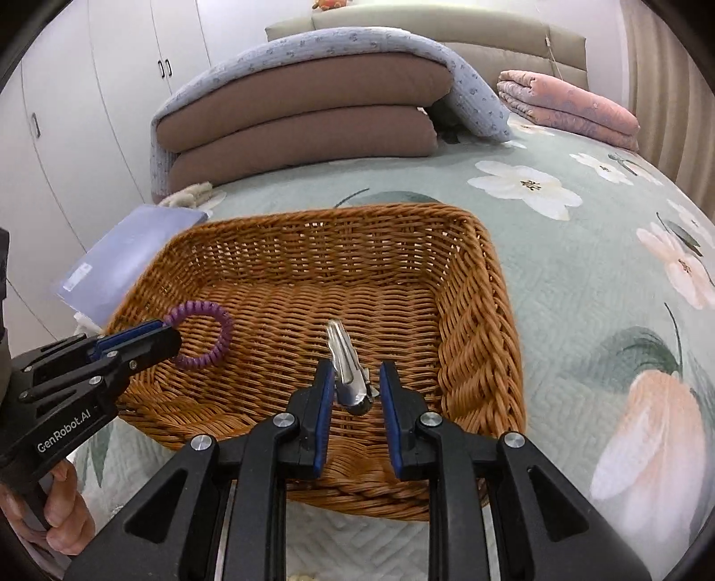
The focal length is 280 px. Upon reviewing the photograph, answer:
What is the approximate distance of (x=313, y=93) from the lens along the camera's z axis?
0.384m

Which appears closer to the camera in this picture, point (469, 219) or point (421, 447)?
point (421, 447)

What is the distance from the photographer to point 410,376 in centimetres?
15.9

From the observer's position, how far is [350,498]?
0.077m

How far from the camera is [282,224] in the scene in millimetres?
211

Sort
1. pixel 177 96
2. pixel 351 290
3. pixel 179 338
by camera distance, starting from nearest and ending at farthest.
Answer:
pixel 179 338, pixel 351 290, pixel 177 96

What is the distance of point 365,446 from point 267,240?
0.571 ft

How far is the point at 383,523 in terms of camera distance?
110 mm

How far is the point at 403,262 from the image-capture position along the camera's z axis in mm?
206

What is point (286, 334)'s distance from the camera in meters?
0.191

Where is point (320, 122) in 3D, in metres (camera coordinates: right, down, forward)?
(-0.064, -0.317, 0.420)

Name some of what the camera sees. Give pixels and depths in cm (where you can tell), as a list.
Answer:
- pink blanket [568,107]
- green floral quilt [581,277]: 20.1 cm
- silver hair clip [346,367]

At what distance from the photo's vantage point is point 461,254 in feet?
0.559

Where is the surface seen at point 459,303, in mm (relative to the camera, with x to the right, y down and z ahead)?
(63, 3, 161)

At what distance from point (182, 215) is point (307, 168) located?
0.242m

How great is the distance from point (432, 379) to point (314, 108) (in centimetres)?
48.3

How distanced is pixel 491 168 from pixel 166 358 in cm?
49.4
